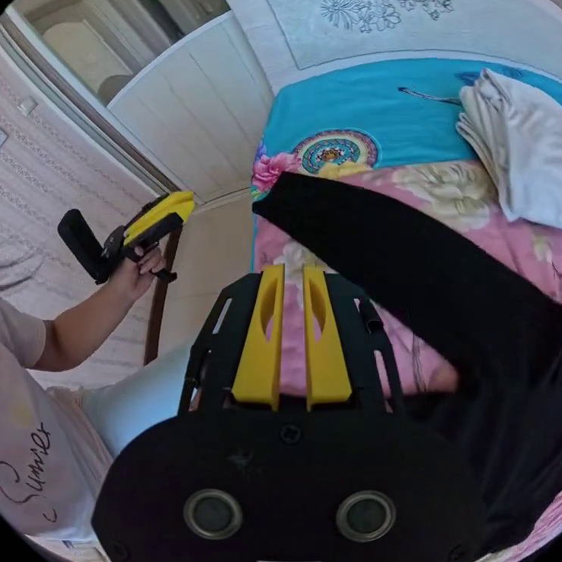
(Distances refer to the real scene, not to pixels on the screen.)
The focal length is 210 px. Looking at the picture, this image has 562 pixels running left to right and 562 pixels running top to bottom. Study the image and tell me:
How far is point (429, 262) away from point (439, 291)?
0.131ft

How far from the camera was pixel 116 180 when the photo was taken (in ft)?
3.129

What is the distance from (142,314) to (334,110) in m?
1.413

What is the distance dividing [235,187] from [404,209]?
121.3 cm

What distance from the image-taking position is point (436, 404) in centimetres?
17.5

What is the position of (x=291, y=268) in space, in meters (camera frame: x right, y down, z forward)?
(0.015, -0.019, 0.321)

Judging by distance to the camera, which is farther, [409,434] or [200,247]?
[200,247]

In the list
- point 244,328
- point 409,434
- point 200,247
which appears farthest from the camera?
point 200,247

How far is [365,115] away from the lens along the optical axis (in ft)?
1.217

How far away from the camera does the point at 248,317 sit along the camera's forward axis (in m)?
0.087

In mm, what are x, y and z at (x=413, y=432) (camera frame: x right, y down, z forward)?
(34, 41, 42)

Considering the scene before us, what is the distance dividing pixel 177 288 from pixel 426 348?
4.610 feet

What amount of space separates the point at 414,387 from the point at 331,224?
249 mm

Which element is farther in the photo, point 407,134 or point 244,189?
point 244,189

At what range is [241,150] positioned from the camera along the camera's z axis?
3.227 feet

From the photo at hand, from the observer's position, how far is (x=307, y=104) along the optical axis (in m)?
0.449

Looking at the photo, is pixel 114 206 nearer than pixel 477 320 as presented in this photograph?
No

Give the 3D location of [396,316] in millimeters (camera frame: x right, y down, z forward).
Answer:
(139, 45, 234)

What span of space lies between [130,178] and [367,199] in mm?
1389

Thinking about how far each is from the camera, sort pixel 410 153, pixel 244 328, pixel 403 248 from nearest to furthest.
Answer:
1. pixel 244 328
2. pixel 403 248
3. pixel 410 153

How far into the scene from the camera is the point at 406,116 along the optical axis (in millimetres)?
329

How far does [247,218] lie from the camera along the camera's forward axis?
1245 mm

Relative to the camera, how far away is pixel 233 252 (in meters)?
1.211
